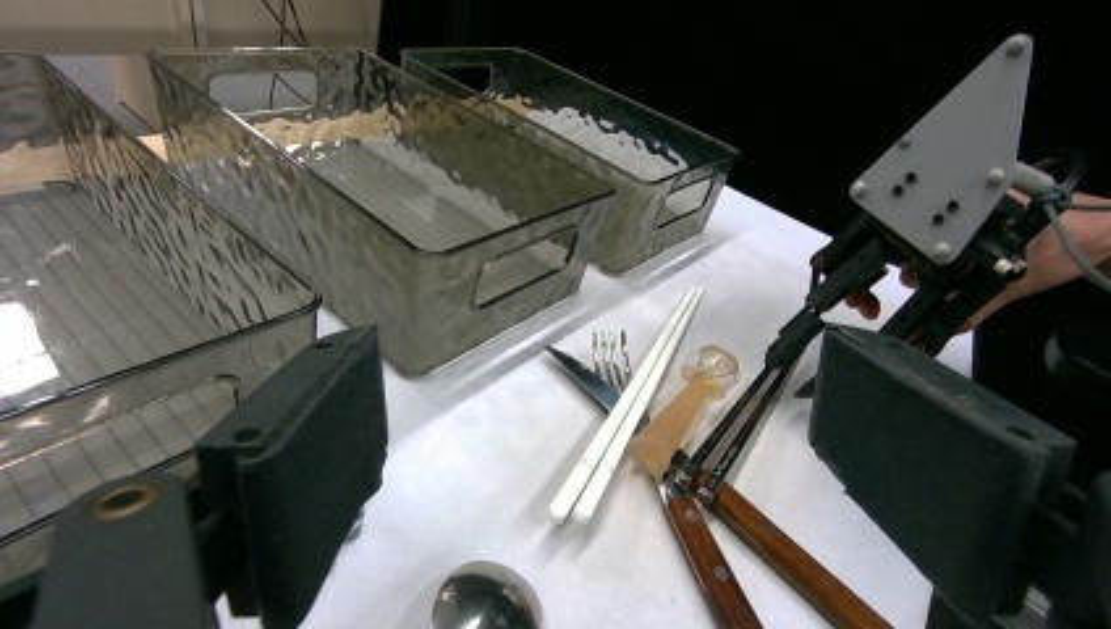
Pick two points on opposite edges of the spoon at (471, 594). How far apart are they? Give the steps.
True span ~ 3.5 cm
Endpoints: (438, 594), (533, 594)
Span in the image = 533 - 438 = 95 px
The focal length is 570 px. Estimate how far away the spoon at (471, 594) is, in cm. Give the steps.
Depth = focal length * true span / span in the image = 570 * 3.5 / 95 = 21.0 cm
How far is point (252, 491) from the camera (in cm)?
6.1
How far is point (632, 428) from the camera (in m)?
0.277
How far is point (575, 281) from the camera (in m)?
0.371
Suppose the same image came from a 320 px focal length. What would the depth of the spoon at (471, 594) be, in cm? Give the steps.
Depth = focal length * true span / span in the image = 320 * 3.5 / 95 = 11.8 cm
